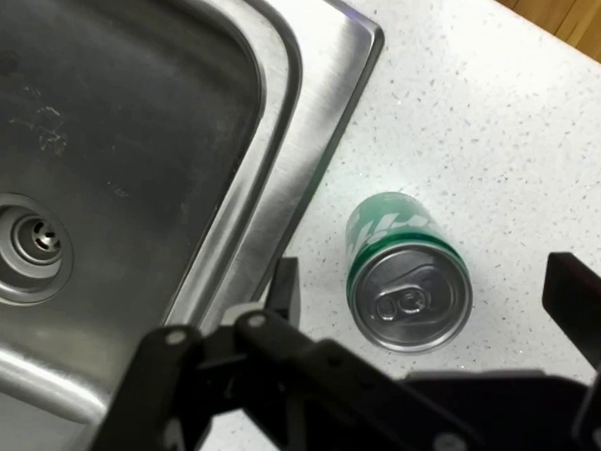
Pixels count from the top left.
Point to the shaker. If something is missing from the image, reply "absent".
absent
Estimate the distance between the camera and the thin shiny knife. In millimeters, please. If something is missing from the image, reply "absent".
absent
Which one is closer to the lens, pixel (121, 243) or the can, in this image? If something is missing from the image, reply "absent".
The can.
